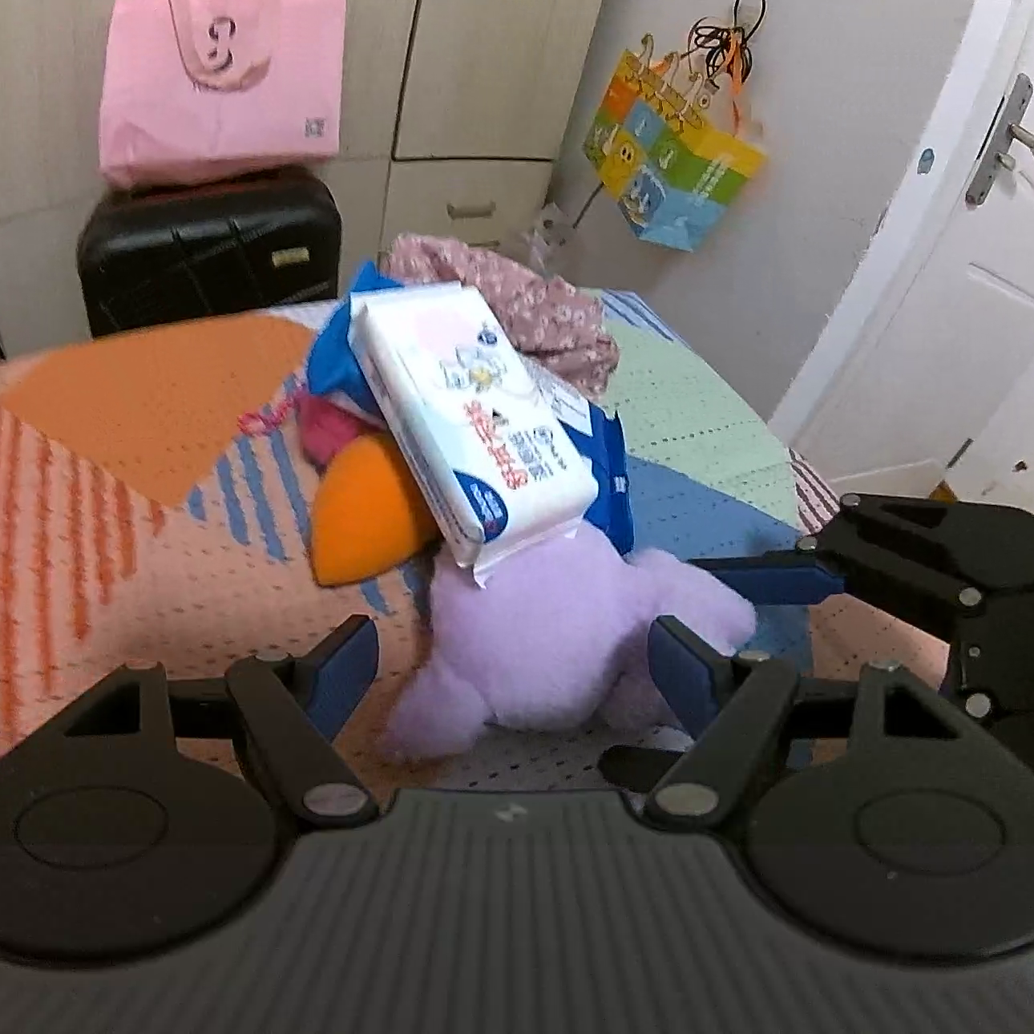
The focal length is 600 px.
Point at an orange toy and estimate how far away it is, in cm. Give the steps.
Location: (373, 522)
Edges: (331, 461), (386, 570)
Size in pixels = √((386 - 331)² + (570 - 461)²) = 122 px
True size ≈ 3.7 cm
Distance = focal length · true size / size in pixels = 600 · 3.7 / 122 = 18.2 cm
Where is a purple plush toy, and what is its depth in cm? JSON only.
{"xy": [547, 648], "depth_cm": 14.7}
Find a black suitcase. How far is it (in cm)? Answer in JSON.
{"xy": [177, 254], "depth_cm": 58.9}
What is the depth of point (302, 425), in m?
0.204
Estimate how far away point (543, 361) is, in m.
0.256
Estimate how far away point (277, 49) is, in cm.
54.9
